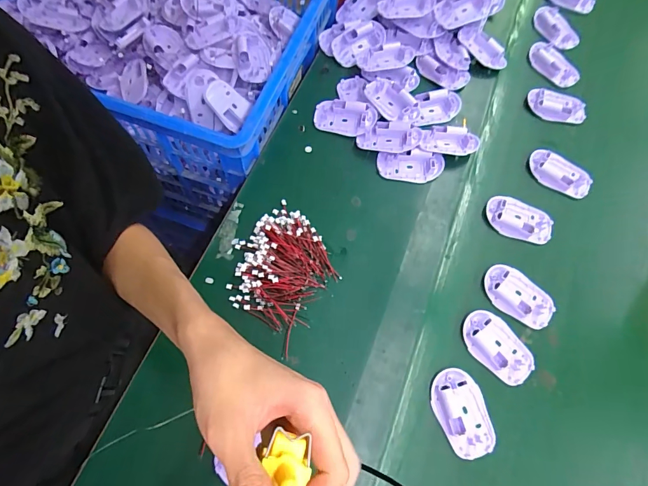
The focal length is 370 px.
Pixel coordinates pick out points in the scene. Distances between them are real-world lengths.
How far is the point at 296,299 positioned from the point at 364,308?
8.9 centimetres

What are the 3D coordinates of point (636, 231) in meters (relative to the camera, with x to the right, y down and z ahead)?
(0.456, -0.017, 0.551)

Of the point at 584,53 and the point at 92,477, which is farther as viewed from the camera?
the point at 584,53

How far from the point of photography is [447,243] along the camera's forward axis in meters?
0.523

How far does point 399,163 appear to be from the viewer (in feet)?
1.813

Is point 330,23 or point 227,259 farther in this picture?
point 330,23

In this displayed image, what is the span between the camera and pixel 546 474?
431 millimetres

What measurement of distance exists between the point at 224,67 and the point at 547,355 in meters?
0.638

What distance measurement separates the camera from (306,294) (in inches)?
18.71

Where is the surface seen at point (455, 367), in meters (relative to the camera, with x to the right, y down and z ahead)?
(0.162, 0.153, 0.461)

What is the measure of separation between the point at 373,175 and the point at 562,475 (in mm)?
434

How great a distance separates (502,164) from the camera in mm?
574

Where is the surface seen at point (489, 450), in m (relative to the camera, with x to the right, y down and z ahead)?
(0.191, 0.240, 0.434)

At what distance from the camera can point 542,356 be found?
0.476 m

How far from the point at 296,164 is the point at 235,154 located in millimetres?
99

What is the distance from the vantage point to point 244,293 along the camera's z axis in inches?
18.57

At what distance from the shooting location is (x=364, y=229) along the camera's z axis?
51.9 centimetres

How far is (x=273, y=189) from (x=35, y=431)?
14.77 inches

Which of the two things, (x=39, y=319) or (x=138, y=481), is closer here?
(x=39, y=319)

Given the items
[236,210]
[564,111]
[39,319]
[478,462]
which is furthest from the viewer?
[564,111]

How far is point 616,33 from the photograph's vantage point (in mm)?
679

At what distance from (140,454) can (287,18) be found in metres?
0.702

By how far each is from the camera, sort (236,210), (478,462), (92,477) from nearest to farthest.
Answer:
(92,477)
(478,462)
(236,210)
